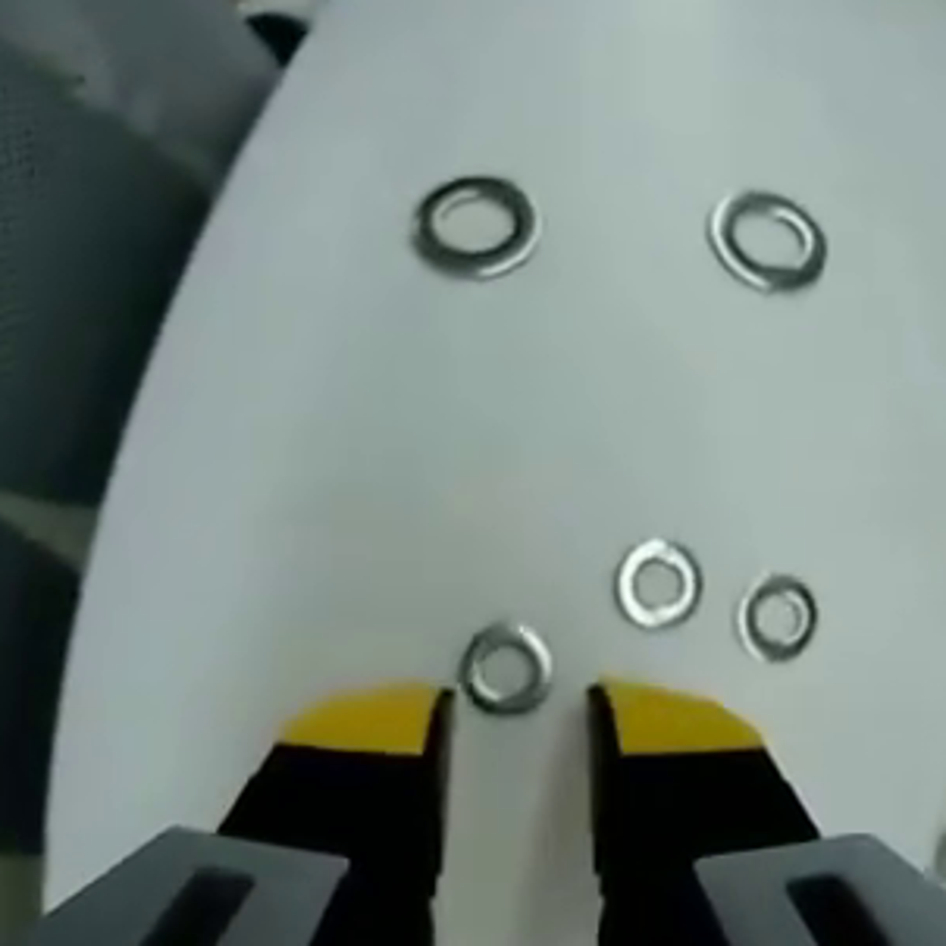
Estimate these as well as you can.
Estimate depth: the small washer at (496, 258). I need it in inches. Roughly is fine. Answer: 7in.
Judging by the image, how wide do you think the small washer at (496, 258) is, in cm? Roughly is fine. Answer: 3cm.
